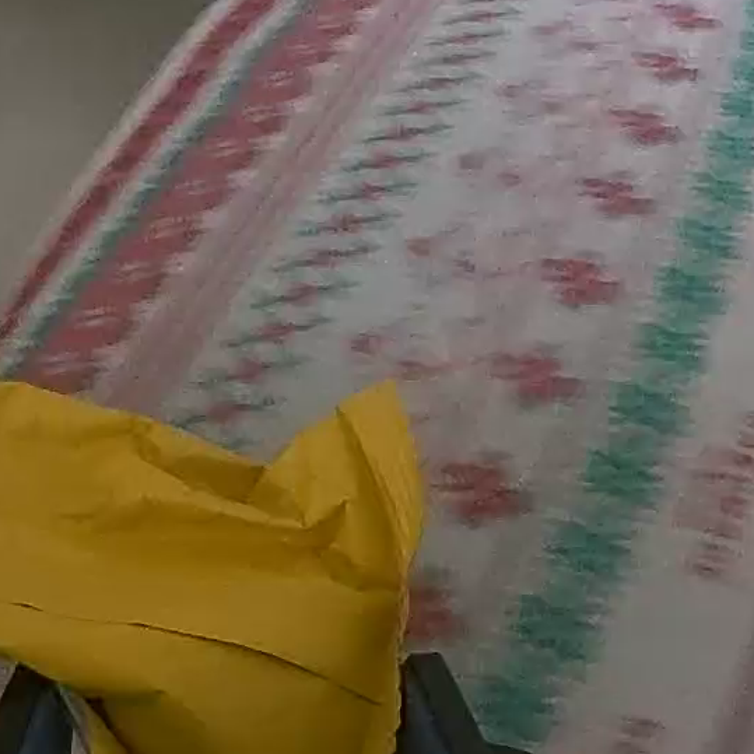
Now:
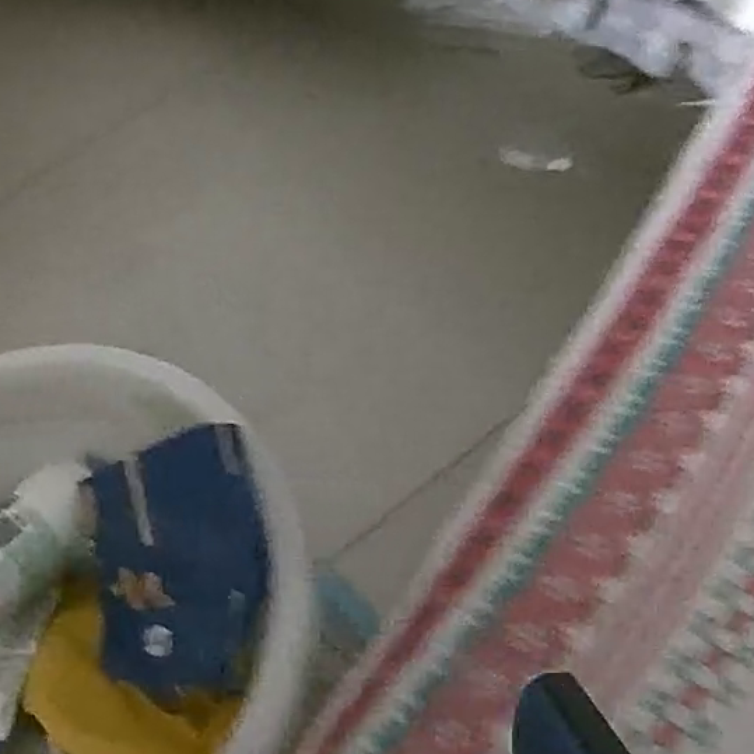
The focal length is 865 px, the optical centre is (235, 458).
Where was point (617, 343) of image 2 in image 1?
[152, 126]
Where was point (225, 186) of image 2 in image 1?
out of view
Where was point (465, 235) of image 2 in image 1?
hidden
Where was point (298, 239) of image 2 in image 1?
[31, 127]
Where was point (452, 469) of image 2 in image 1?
hidden
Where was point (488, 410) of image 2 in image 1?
hidden
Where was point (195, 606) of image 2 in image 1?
out of view
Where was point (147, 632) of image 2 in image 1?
out of view
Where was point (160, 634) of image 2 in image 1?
out of view
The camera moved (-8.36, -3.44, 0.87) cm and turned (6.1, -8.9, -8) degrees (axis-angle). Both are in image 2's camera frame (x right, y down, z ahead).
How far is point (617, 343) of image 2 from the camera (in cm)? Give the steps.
Match in image 1: (152, 126)
Lens distortion: too large to triangulate
Depth ≈ 22.5 cm
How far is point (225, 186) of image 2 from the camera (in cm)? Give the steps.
Match in image 1: out of view, so can't triangulate
Depth ≈ 79.3 cm
